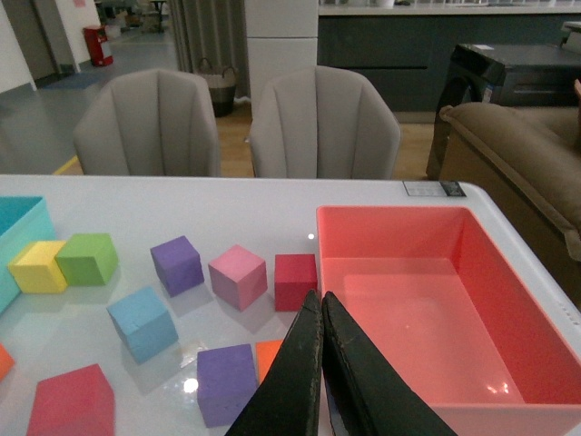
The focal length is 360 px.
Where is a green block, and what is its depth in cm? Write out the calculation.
Location: (87, 261)
Opposite edges: (87, 233), (87, 285)
Size in the image = 285 − 233 = 52 px
Physical size ≈ 8.3 cm
Depth = focal length × physical size ÷ size in the image = 360 × 8.3 ÷ 52 = 57.5 cm
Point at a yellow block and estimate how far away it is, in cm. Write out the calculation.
Location: (34, 270)
Opposite edges: (37, 242), (37, 292)
Size in the image = 292 − 242 = 50 px
Physical size ≈ 8.0 cm
Depth = focal length × physical size ÷ size in the image = 360 × 8.0 ÷ 50 = 57.6 cm
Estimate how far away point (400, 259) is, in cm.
62.8
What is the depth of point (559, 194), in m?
0.97
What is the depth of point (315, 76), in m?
1.01
